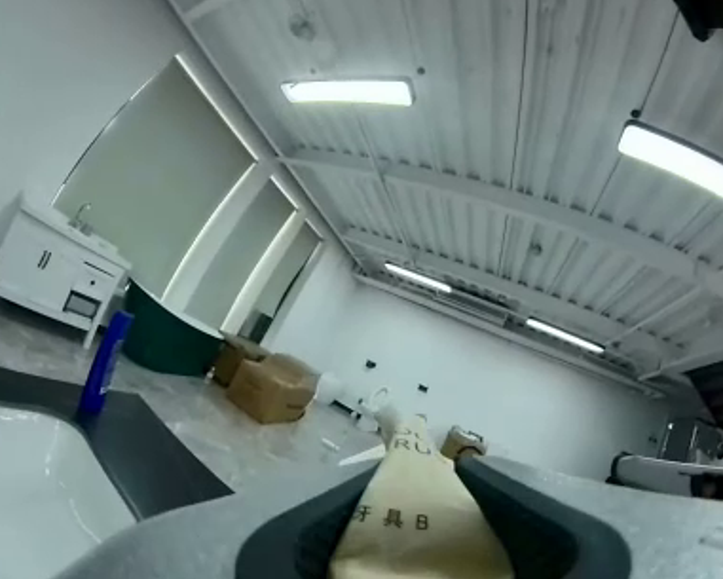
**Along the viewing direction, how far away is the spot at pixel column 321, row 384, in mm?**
4826 millimeters from the camera.

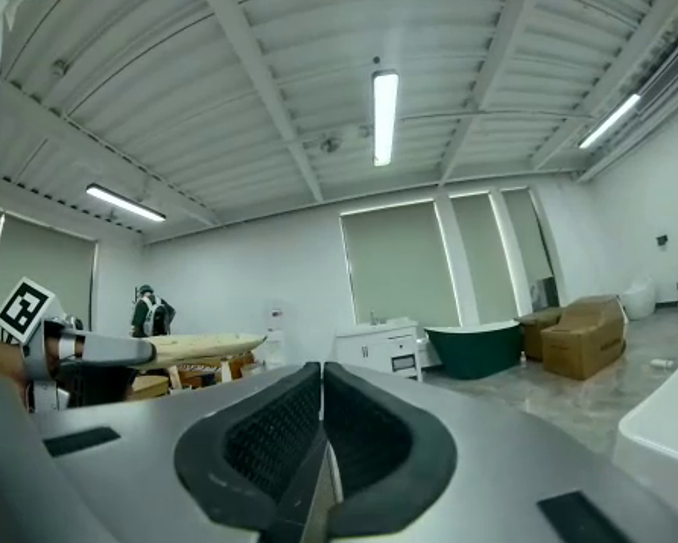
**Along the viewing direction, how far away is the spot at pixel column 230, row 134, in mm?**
1932 millimeters from the camera.

